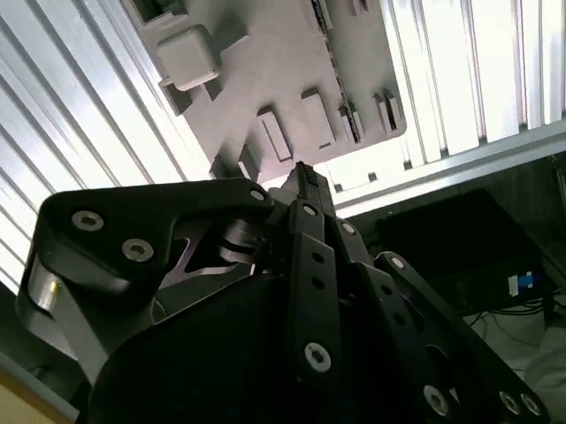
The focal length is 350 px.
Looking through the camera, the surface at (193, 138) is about 37.6 centimetres away.
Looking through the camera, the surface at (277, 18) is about 30.7 centimetres away.
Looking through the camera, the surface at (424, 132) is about 36.3 centimetres away.
